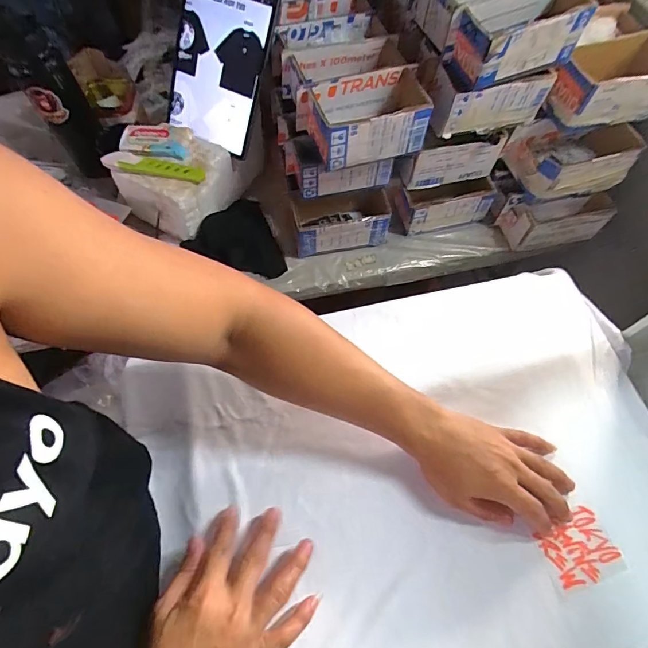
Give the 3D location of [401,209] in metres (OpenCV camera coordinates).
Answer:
(0.139, -0.206, 0.739)

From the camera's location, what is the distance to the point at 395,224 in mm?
769

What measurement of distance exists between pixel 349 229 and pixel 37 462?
548mm

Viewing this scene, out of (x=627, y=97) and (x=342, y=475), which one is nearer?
(x=342, y=475)

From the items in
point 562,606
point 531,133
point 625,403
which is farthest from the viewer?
point 531,133

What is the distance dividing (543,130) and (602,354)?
390 mm

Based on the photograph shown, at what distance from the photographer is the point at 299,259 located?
71.4 centimetres

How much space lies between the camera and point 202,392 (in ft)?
1.532

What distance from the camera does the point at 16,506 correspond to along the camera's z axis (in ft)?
0.626

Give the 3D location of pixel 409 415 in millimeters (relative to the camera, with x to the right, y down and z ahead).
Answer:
(80, 86, 383)

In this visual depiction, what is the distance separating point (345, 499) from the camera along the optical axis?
418mm

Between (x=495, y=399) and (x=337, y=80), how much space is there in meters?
0.470

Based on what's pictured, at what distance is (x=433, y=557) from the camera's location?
397 mm

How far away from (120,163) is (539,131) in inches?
26.49

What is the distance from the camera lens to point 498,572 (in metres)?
0.392

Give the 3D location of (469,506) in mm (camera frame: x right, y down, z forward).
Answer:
(141, 177, 397)

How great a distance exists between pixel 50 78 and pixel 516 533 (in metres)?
0.892

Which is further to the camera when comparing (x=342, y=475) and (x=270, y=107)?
(x=270, y=107)

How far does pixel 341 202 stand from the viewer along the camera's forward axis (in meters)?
0.739

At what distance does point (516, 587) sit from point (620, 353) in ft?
1.056

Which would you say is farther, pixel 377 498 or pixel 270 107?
pixel 270 107

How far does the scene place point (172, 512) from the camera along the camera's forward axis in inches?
16.40

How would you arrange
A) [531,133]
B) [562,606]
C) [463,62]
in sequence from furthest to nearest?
[531,133] → [463,62] → [562,606]
